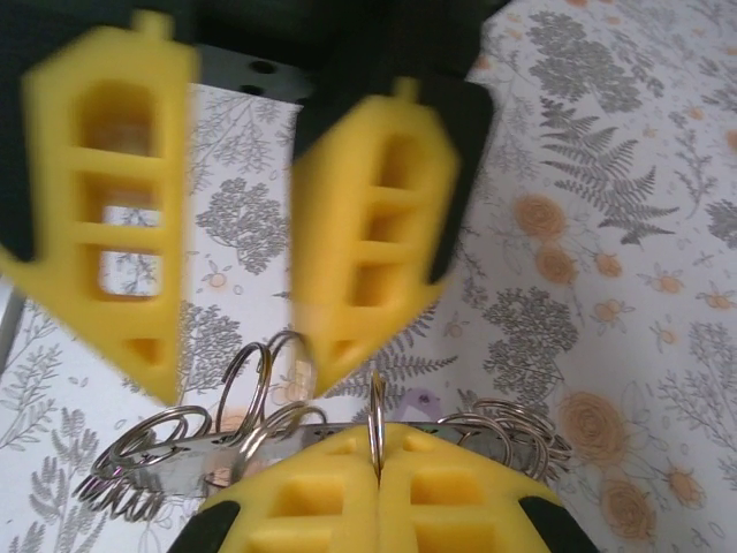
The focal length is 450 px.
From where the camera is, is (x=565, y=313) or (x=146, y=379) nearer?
(x=146, y=379)

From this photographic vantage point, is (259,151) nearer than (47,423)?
No

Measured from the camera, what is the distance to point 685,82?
438 mm

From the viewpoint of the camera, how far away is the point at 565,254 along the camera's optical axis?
309 millimetres

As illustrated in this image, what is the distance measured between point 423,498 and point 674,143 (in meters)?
0.432

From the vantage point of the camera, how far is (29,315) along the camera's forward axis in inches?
9.46

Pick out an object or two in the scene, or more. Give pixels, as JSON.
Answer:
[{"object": "silvery-grey keyring", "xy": [264, 380]}]

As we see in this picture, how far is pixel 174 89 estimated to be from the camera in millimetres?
65

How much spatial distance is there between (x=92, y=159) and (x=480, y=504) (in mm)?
76

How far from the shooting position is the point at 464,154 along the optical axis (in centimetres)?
8.6

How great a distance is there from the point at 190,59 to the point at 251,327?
0.202 metres

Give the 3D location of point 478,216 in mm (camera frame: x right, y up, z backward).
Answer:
(75, 42, -316)

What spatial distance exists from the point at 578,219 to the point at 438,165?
0.280 meters

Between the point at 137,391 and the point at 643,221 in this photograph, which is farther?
the point at 643,221

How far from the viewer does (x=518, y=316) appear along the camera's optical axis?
28.0cm

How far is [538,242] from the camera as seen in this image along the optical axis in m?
0.312

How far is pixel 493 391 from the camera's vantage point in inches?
9.96

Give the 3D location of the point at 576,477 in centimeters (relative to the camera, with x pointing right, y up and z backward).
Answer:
(10.8, -10.6, -23.5)
